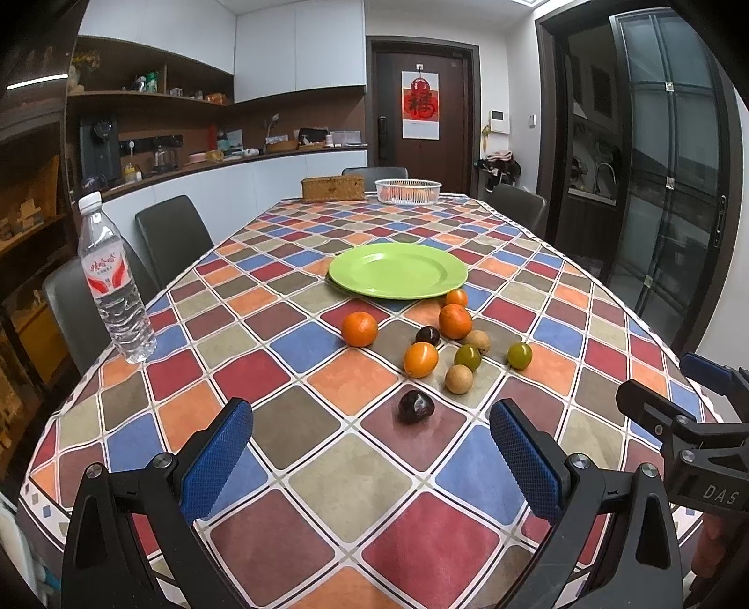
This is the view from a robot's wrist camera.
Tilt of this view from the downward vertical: 60 deg
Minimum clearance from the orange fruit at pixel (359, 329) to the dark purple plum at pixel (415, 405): 3 inches
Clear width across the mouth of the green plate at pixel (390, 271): 8 inches
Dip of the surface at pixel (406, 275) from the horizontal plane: 1 deg
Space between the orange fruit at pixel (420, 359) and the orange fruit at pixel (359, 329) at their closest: 2 inches
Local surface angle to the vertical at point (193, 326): 90 deg
